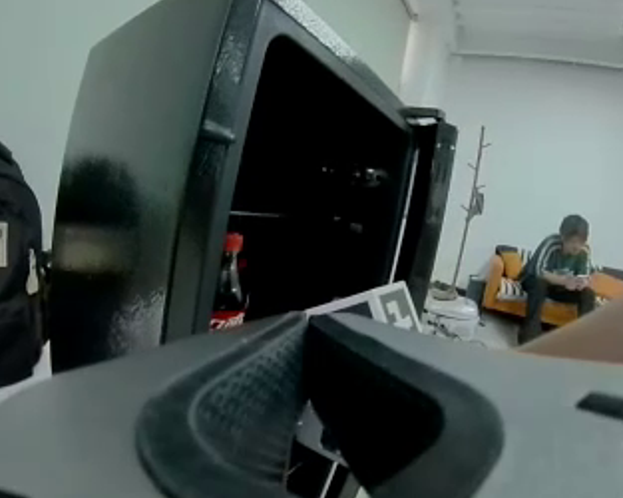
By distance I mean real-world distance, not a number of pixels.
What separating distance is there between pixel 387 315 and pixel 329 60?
21.9cm

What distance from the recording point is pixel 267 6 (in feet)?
0.477

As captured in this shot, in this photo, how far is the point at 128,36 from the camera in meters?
0.213

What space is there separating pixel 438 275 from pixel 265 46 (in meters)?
3.627

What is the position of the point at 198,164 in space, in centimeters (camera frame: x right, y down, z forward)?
(-6.2, -4.4, 15.1)

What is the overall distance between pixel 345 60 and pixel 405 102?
2.551m

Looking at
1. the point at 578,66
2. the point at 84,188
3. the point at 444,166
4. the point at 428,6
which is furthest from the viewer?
the point at 578,66

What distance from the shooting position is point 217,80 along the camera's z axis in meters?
0.140

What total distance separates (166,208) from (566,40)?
422.4 cm

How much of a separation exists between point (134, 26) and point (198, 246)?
0.759 ft

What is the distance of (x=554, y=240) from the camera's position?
85.51 inches

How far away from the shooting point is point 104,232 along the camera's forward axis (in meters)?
0.223

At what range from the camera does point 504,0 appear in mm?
1945

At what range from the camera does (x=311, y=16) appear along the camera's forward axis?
0.178m

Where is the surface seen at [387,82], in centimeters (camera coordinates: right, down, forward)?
(62.1, -131.0, 210.6)

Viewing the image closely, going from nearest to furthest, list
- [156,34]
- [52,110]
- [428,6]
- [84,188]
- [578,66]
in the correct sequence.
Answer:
[156,34] → [84,188] → [52,110] → [428,6] → [578,66]

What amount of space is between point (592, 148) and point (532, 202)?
0.940 meters

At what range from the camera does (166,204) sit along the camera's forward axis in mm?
163

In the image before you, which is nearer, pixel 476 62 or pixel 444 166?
pixel 444 166

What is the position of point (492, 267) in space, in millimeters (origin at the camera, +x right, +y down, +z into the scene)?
(1726, 246, 2689)

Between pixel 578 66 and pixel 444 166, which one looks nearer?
pixel 444 166

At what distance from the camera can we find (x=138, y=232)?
184mm
